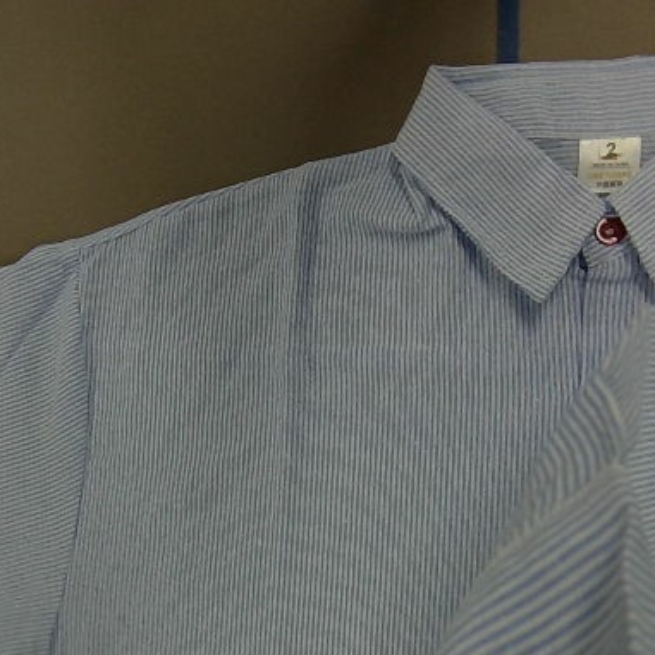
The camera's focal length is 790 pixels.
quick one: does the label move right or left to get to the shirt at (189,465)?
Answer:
left
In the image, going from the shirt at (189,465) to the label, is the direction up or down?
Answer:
up
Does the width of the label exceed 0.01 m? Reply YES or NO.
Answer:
YES
